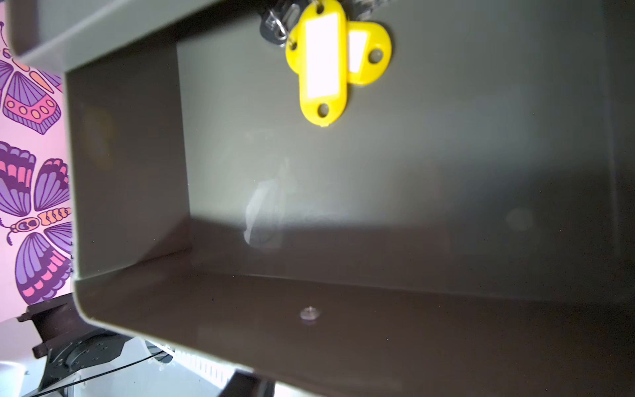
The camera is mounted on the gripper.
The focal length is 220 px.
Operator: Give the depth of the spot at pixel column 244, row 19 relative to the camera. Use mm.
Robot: Roughly 117 millimetres
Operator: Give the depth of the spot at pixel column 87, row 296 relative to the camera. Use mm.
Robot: Roughly 106 millimetres
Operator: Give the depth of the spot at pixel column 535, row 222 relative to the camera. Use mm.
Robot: Roughly 75 millimetres
